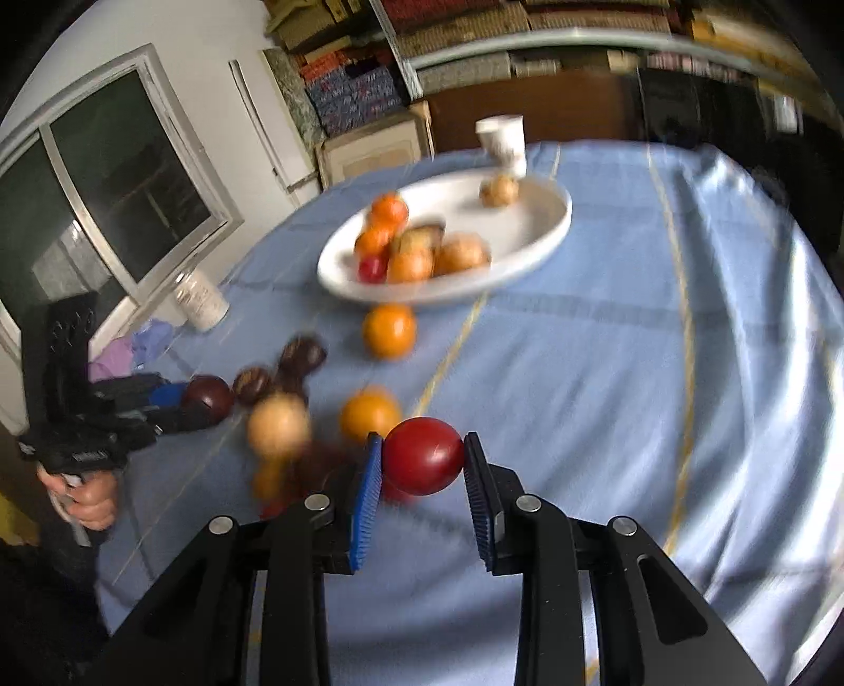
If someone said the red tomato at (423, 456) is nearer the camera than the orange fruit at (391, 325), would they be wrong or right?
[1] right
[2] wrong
[1] right
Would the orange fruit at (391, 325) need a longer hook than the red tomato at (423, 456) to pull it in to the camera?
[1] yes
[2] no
[1] yes
